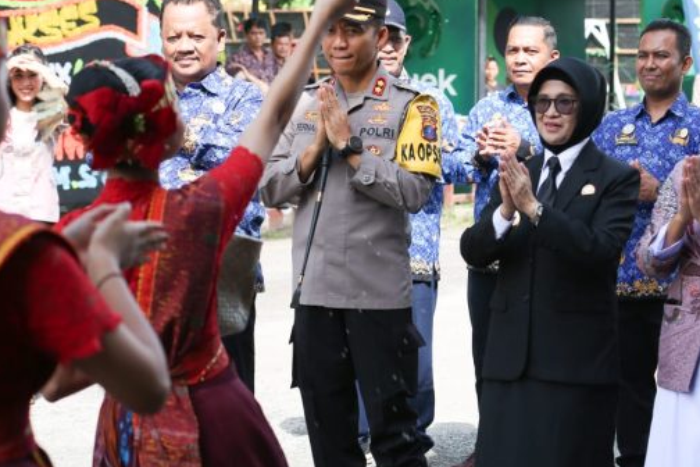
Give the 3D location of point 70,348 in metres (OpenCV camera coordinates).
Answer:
(-0.47, 0.19, 2.50)

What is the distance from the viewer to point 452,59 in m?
20.2

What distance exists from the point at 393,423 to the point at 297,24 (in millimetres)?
18214

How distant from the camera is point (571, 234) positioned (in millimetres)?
4876

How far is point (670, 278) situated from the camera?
5507 mm

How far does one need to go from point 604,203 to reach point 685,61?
188 cm

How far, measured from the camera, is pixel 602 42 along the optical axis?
27372 millimetres

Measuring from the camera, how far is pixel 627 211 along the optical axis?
5.12 metres

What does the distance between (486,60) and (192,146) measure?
14445 mm

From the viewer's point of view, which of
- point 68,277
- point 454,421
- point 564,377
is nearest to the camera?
point 68,277

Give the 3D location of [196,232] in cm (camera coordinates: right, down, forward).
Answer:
(-39, 0, 374)

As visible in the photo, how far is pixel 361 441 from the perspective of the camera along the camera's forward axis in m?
7.58

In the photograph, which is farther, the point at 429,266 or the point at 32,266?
the point at 429,266

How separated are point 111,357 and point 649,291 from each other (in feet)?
14.3

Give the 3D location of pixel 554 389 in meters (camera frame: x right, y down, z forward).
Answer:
(0.69, 0.53, 4.97)

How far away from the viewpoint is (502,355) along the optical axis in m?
5.07

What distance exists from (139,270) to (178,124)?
384mm

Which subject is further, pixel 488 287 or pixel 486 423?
pixel 488 287

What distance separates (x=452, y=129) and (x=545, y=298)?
2.12 meters

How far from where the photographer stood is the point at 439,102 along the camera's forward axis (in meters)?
6.54

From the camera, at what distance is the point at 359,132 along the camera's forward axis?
225 inches

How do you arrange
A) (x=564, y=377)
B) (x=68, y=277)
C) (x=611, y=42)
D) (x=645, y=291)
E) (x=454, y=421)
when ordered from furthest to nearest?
(x=611, y=42) > (x=454, y=421) > (x=645, y=291) > (x=564, y=377) > (x=68, y=277)

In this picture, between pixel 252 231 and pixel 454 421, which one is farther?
pixel 454 421
